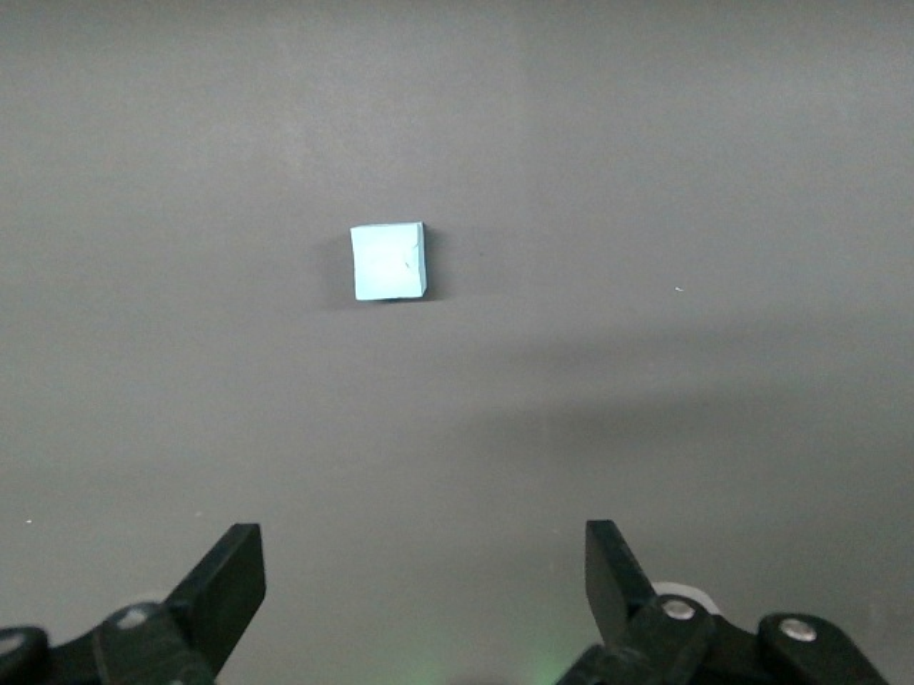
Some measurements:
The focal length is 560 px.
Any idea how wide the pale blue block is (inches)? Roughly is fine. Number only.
2
